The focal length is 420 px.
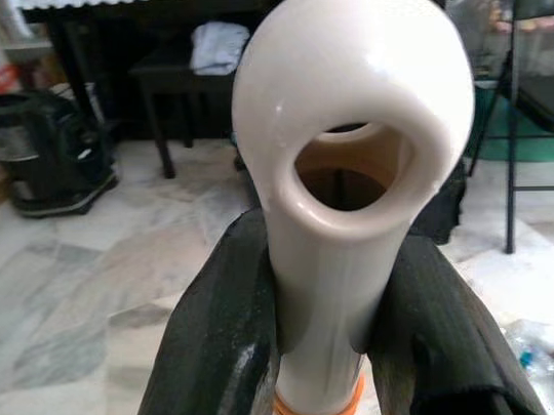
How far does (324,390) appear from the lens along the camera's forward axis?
9.1cm

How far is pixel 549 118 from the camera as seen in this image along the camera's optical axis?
0.956 metres

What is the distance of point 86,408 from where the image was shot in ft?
2.901

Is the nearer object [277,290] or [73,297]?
[277,290]

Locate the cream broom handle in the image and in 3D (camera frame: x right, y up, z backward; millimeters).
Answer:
(351, 146), at (12, 9, -63)

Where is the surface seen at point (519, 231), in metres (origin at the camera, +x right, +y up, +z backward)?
(0.717, -0.070, -1.198)

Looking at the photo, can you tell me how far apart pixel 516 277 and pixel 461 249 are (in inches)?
6.11

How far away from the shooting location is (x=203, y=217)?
1361 millimetres

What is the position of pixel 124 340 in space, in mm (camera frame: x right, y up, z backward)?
(-360, -316, -1003)

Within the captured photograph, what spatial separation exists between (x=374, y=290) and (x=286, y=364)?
31mm

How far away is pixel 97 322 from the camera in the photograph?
3.441 feet

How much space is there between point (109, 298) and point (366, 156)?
3.827ft

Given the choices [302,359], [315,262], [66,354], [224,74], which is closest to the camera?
[315,262]

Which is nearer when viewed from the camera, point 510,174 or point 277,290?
point 277,290

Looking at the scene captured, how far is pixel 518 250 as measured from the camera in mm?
1137

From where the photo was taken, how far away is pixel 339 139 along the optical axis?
0.209 ft

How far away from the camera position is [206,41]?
1267mm

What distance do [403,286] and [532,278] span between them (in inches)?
46.66
